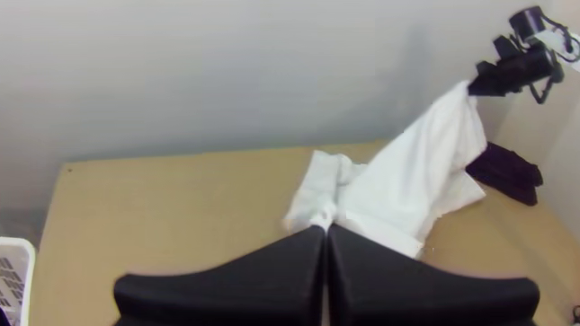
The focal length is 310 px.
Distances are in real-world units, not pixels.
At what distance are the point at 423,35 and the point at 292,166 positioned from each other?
1.534ft

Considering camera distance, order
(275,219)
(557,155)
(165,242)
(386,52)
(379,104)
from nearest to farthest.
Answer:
(165,242), (275,219), (386,52), (379,104), (557,155)

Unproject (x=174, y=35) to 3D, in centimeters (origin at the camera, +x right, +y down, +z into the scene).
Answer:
(-22.0, -23.4, 51.8)

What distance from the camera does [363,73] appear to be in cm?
70.7

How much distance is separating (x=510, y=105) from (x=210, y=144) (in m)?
1.137

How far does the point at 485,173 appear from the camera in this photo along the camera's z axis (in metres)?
0.707

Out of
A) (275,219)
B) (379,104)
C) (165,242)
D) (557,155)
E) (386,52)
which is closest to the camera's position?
(165,242)

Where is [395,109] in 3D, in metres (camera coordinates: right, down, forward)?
(0.289, -0.149, 0.813)

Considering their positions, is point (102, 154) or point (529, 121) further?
point (529, 121)

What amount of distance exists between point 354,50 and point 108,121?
0.563 meters

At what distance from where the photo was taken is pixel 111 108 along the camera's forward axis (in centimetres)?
55.6

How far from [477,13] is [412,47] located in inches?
9.91

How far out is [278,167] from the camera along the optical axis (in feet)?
2.173

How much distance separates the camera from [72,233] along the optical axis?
0.442 metres

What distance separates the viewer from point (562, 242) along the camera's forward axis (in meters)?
0.556

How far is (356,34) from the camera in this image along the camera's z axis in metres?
0.633

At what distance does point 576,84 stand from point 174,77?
4.699 ft

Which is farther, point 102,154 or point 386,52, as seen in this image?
point 386,52

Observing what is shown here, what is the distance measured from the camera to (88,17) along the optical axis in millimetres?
433

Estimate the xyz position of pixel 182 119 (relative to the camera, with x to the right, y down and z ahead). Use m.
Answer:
(-0.230, -0.090, 0.632)

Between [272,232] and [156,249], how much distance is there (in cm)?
20.0

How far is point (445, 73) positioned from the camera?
79.2 centimetres

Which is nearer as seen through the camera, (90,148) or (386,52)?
(90,148)
